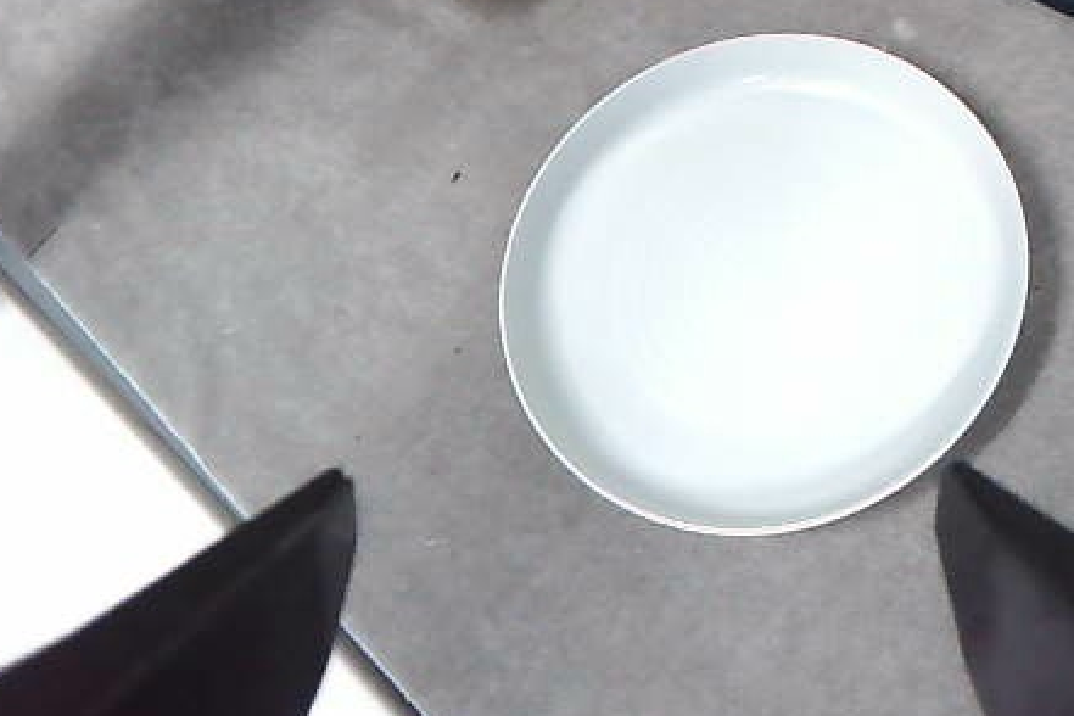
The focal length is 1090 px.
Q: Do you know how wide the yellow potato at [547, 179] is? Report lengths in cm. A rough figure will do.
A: I can't spot any yellow potato.
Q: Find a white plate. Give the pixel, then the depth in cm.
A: [765, 278], 39 cm
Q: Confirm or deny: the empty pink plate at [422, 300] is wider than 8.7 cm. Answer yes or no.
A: There isn't an empty pink plate in this view.
